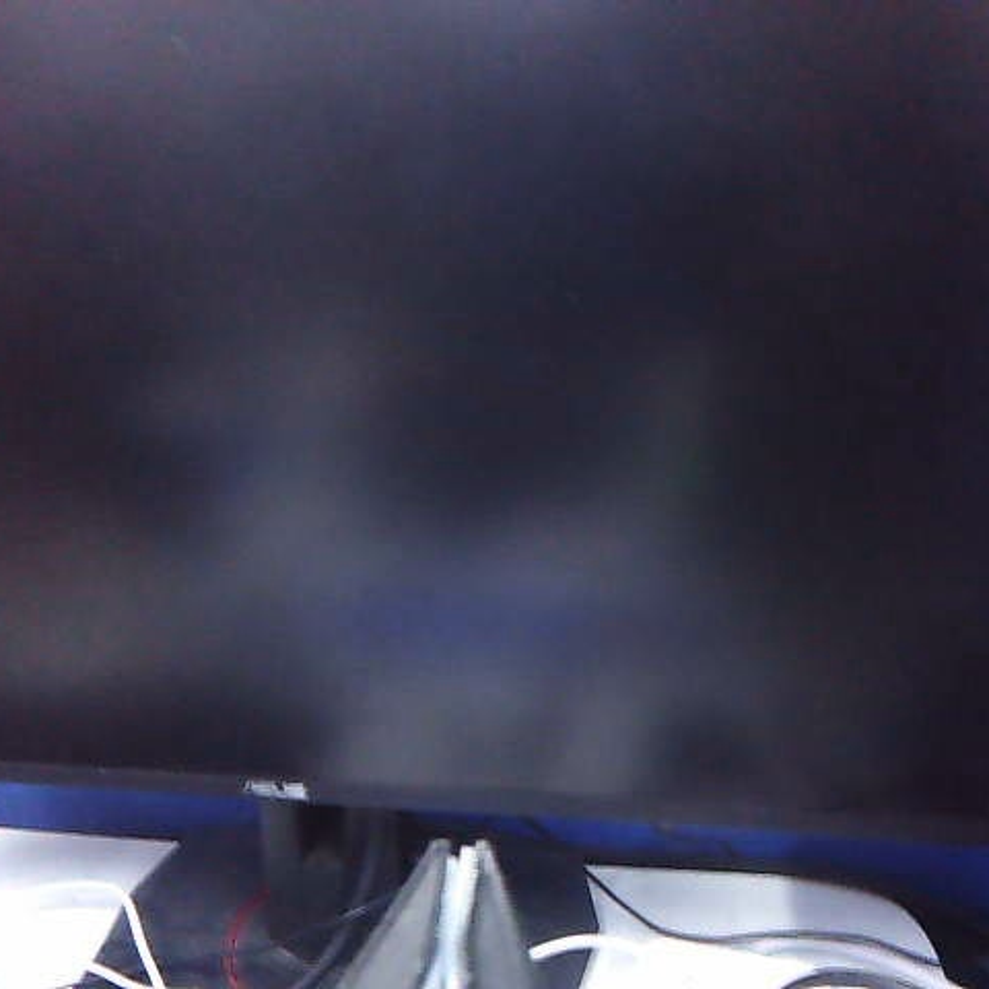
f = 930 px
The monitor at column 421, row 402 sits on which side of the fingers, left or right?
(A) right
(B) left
B

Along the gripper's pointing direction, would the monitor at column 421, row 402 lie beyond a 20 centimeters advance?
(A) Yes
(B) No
A

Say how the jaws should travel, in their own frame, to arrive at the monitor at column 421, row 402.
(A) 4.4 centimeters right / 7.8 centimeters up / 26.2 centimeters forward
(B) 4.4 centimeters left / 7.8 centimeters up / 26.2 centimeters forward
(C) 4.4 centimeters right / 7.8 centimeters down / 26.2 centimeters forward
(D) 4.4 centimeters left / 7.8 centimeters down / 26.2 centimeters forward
D

